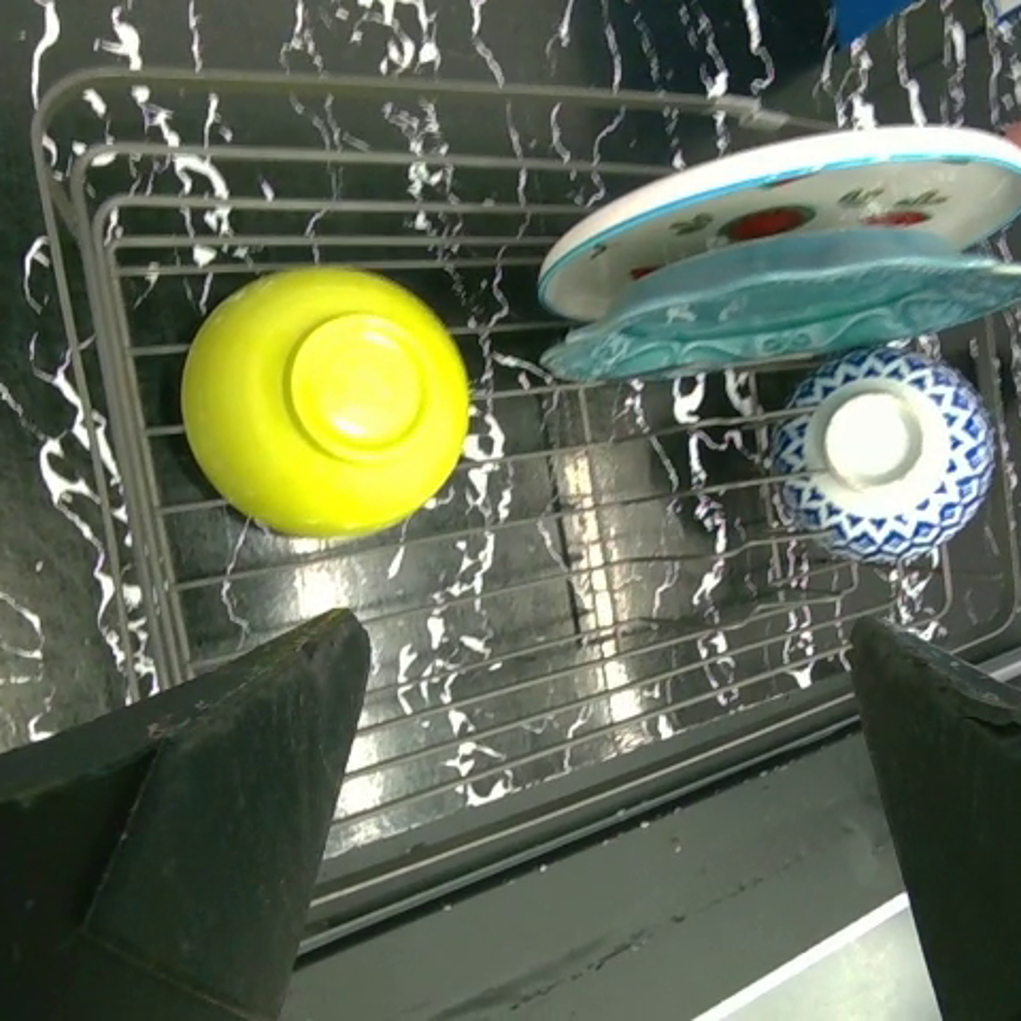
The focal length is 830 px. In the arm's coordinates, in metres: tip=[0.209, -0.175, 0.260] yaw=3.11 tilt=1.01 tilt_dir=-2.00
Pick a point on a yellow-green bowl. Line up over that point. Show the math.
Yellow-green bowl: pixel (326, 388)
Going straight down, the gripper lands at: (318, 574)
Offset right in the image ~ -0.016 m
Offset up in the image ~ 0.068 m
Image right, in the arm's axes = (cos(yaw), sin(yaw)) = (cos(3.11), sin(3.11)) = (-1.000, 0.032)
Image up, in the arm's axes = (-sin(yaw), cos(yaw)) = (-0.032, -1.000)
Move = offset right * image right + offset up * image up = -0.016 * (-1.000, 0.032) + 0.068 * (-0.032, -1.000) = (0.014, -0.069) m
Target = tip + move = (0.209, -0.175) + (0.014, -0.069) = (0.223, -0.244) m
Distance to move = sqrt(0.014**2 + (-0.069)**2) = 0.070 m
Already lined up (within 0.02 m)? 0.070 >= 0.02, so no
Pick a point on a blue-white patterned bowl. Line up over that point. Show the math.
Blue-white patterned bowl: pixel (888, 456)
Going straight down, the gripper lands at: (318, 574)
Offset right in the image ~ 0.237 m
Offset up in the image ~ 0.059 m
Image right, in the arm's axes = (cos(yaw), sin(yaw)) = (cos(3.11), sin(3.11)) = (-1.000, 0.032)
Image up, in the arm's axes = (-sin(yaw), cos(yaw)) = (-0.032, -1.000)
Move = offset right * image right + offset up * image up = 0.237 * (-1.000, 0.032) + 0.059 * (-0.032, -1.000) = (-0.239, -0.051) m
Target = tip + move = (0.209, -0.175) + (-0.239, -0.051) = (-0.030, -0.226) m
Distance to move = sqrt((-0.239)**2 + (-0.051)**2) = 0.244 m
Already lined up (within 0.02 m)? 0.244 >= 0.02, so no
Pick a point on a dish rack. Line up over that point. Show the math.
Dish rack: pixel (605, 617)
Going straight down, the gripper lands at: (318, 574)
Offset right in the image ~ 0.146 m
Offset up in the image ~ -0.024 m
Image right, in the arm's axes = (cos(yaw), sin(yaw)) = (cos(3.11), sin(3.11)) = (-1.000, 0.032)
Image up, in the arm's axes = (-sin(yaw), cos(yaw)) = (-0.032, -1.000)
Move = offset right * image right + offset up * image up = 0.146 * (-1.000, 0.032) + (-0.024) * (-0.032, -1.000) = (-0.145, 0.029) m
Target = tip + move = (0.209, -0.175) + (-0.145, 0.029) = (0.064, -0.146) m
Distance to move = sqrt((-0.145)**2 + 0.029**2) = 0.148 m
Already lined up (within 0.02 m)? 0.148 >= 0.02, so no
